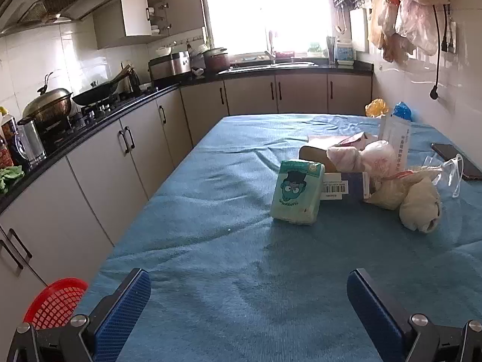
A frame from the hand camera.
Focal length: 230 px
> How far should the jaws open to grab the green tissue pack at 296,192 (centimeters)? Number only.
5.7
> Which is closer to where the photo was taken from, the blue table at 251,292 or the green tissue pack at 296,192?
blue table
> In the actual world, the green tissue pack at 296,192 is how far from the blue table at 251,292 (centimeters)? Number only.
12.6
